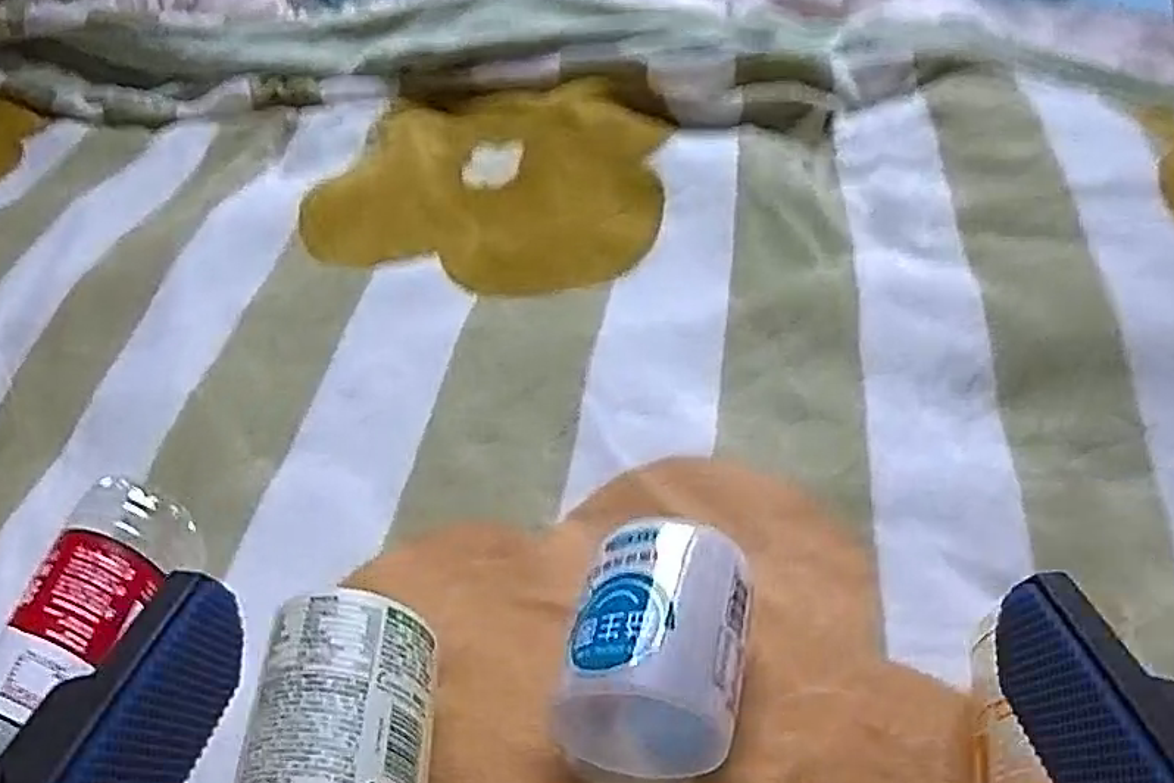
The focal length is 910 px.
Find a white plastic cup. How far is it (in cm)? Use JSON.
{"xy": [648, 699], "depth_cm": 25.0}
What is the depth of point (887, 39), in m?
0.648
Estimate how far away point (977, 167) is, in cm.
52.6
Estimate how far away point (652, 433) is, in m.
0.415
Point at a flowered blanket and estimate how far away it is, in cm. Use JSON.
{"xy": [361, 387], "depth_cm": 44.8}
